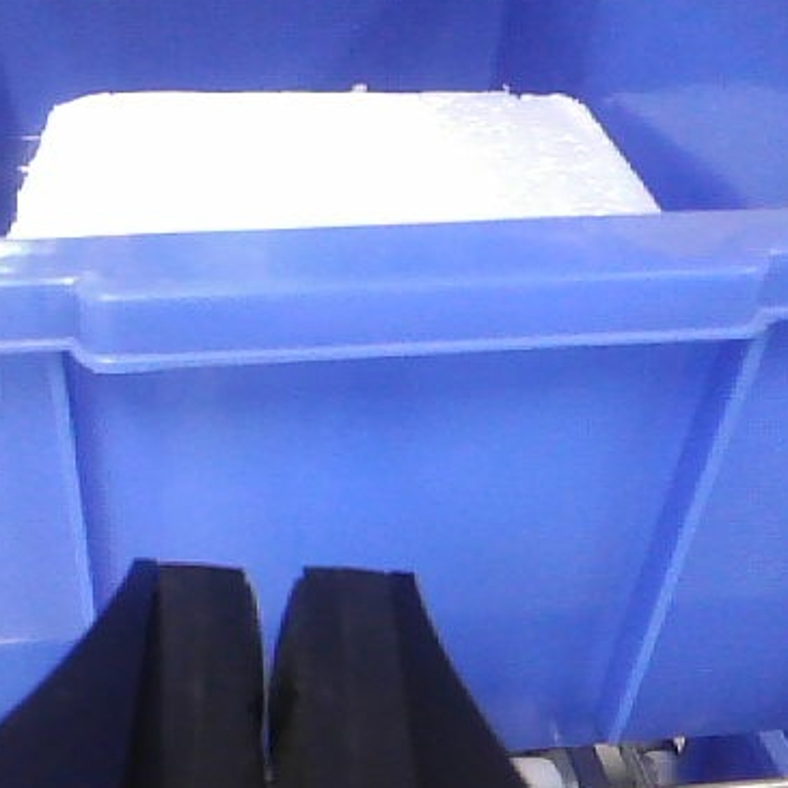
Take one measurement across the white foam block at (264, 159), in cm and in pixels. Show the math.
Real size ~ 25.4 cm
Endpoints: (26, 167), (615, 148)
Size in the image = sqrt((615 - 26)**2 + (167 - 148)**2) = 589 px
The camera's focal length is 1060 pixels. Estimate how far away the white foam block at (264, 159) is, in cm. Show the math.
Depth = focal length * real size / size in the image = 1060 * 25.4 / 589 = 45.7 cm
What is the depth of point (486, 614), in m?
0.266
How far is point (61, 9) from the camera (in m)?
0.600
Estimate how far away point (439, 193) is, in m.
0.426
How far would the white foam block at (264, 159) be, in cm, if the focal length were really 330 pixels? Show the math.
Depth = focal length * real size / size in the image = 330 * 25.4 / 589 = 14.2 cm
